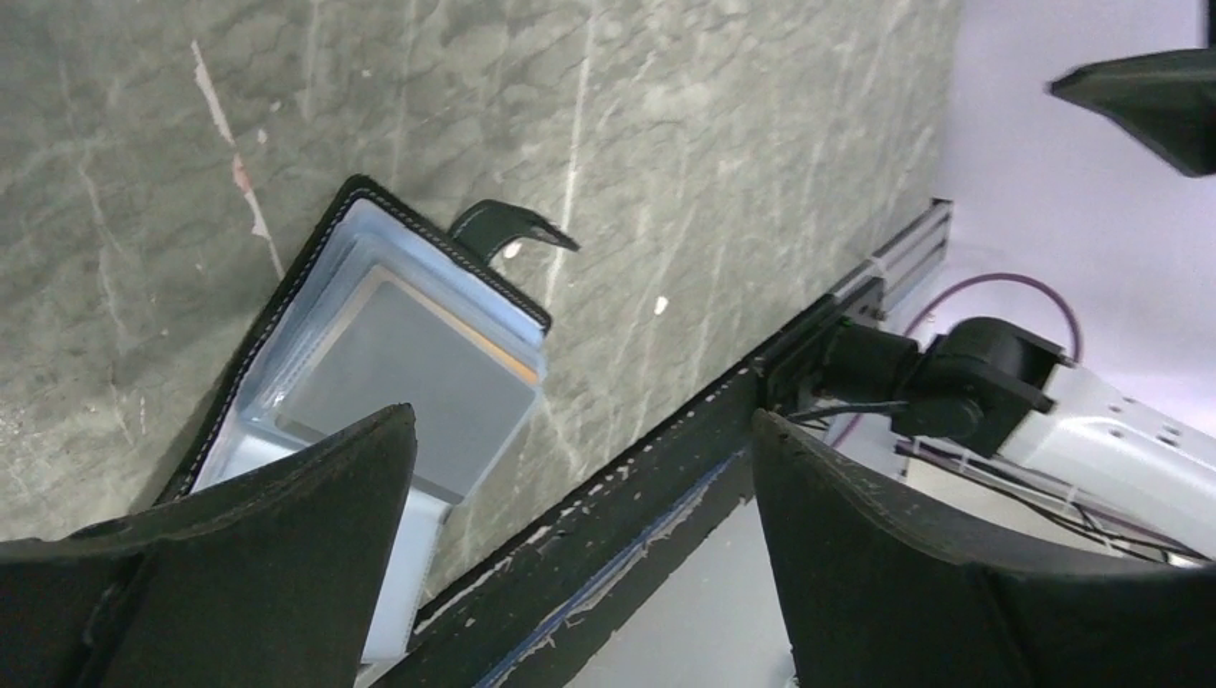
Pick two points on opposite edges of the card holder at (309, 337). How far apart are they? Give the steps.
True span ≈ 10.0 cm
Edge pixels: (250, 332), (496, 462)
Span in the image = √((496 - 250)² + (462 - 332)²) = 278 px
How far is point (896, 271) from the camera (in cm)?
58.4
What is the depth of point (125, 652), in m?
0.061
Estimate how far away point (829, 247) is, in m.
0.462
